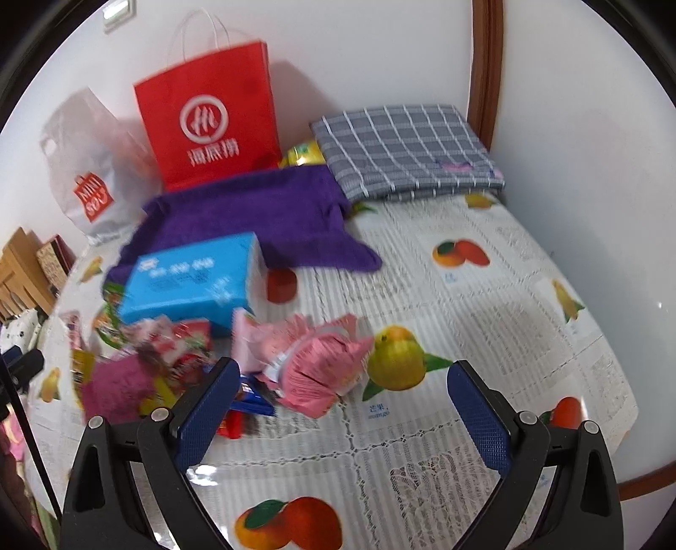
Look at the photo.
Input: So how far away from us is point (308,471) in this picture (millimeters)? Answer in JSON.
Output: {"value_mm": 158}
Input: So how far away from us is point (515,117) in this picture (millimeters)? Answer in JSON.
Output: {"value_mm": 388}
Input: So how far away from us is the fruit-print tablecloth at (486,330) in this picture (millimeters)? Answer in JSON.
Output: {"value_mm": 231}
Input: So how far away from us is point (538,134) in this picture (millimeters)? Answer in JSON.
Output: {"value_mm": 349}
Input: So how far away from us is point (501,276) in this picture (millimeters)? Answer in JSON.
Output: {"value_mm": 279}
